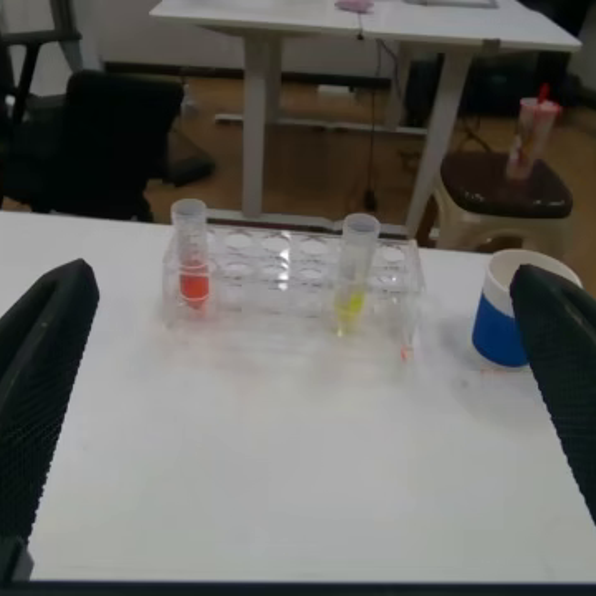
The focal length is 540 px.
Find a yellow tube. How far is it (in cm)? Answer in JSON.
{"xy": [353, 273], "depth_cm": 48.2}
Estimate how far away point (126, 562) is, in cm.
35.7
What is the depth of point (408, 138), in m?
2.646
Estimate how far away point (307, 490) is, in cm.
40.1
